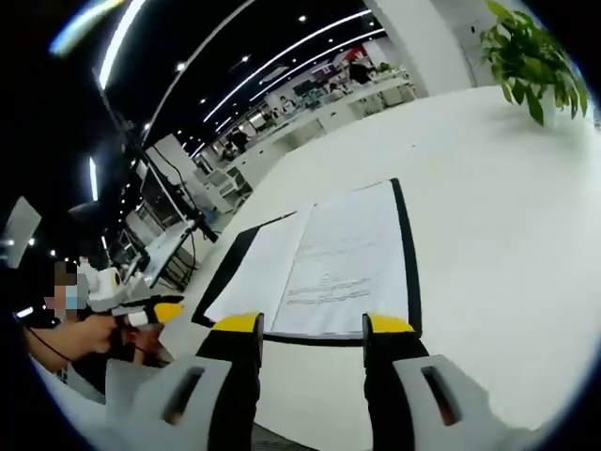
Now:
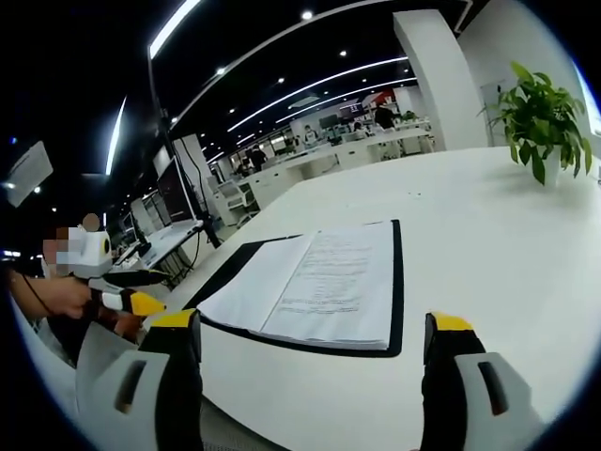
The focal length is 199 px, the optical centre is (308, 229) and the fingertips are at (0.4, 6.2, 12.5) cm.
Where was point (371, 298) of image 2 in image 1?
[382, 276]
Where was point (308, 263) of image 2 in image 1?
[309, 244]
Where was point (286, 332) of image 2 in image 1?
[299, 328]
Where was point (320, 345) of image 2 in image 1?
[337, 338]
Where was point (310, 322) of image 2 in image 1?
[322, 314]
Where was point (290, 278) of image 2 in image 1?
[293, 264]
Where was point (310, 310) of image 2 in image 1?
[319, 299]
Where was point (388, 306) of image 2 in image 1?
[402, 283]
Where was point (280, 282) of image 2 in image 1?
[283, 270]
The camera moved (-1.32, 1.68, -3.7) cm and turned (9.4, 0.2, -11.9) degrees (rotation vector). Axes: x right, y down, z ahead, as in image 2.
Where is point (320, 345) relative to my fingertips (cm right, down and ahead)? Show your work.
Match in image 1: (337, 338)
Lens distortion: large, but it mostly cancels out here
With the camera's turn undone = (337, 338) rotated by (-9.4, -0.2, 11.9) degrees = (310, 389)
Shift in y = 389 − 345 = 44 px
Pixels from centre = 389 − 229 = 160 px
Depth = (focal length × move down − pixels from centre × move ahead) / shift = (199 × 1.68 − 160 × (-3.7)) / 44 = (334.32 − (-592)) / 44 = 926.32 / 44 = 21.1 cm
Right of the camera ≈ 1.5 cm
Down from the camera ≈ 14.1 cm
From the fingertips = (right, down, depth) − fingertips = (1.5, 14.1, 21.1) − (0.4, 6.2, 12.5) = (1.1, 7.9, 8.6) cm
Is that point where the fingertips would close? no
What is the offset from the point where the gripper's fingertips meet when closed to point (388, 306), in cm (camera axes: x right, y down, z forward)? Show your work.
Match in image 1: (402, 283)
Lens distortion: large, but it mostly cancels out here
With the camera's turn undone = (402, 283) rotated by (-9.4, -0.2, 11.9) degrees = (390, 340)
Shift in y = 340 − 306 = 34 px
Pixels from centre = 340 − 229 = 111 px
Depth = (focal length × move down − pixels from centre × move ahead) / shift = (199 × 1.68 − 111 × (-3.7)) / 34 = (334.32 − (-410.7)) / 34 = 745.02 / 34 = 21.9 cm
Right of the camera ≈ 9.9 cm
Down from the camera ≈ 9.6 cm
From the fingertips = (right, down, depth) − fingertips = (9.9, 9.6, 21.9) − (0.4, 6.2, 12.5) = (9.5, 3.4, 9.4) cm
Is that point where the fingertips would close? no
